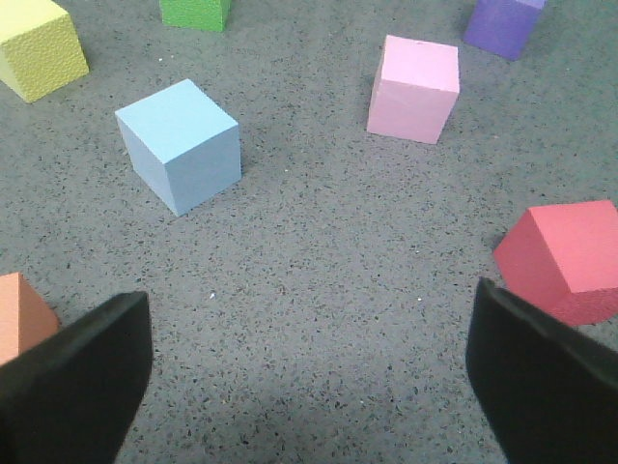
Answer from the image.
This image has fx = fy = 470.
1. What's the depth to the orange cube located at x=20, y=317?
240 mm
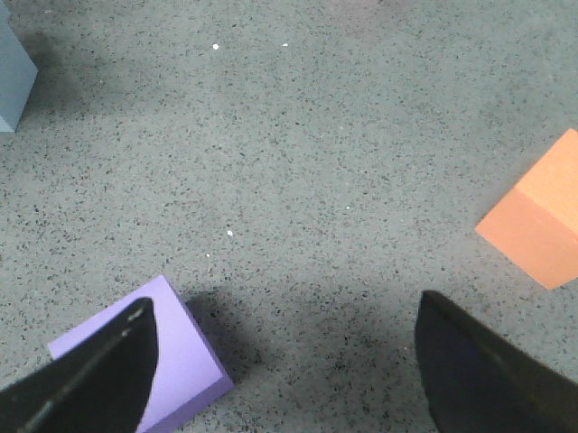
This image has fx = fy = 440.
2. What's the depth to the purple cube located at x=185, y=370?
207 mm
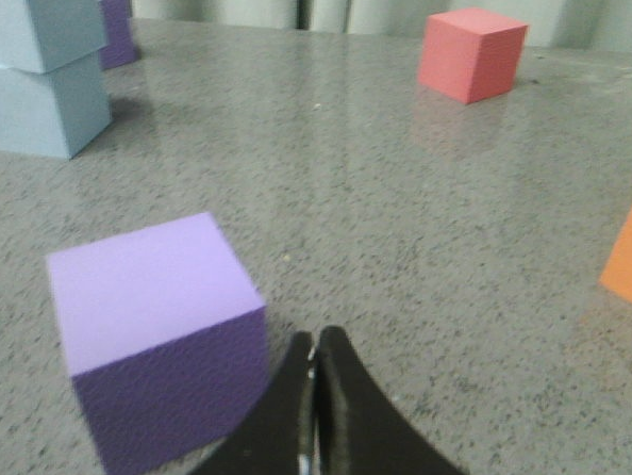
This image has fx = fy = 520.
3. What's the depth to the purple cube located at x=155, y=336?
165 mm
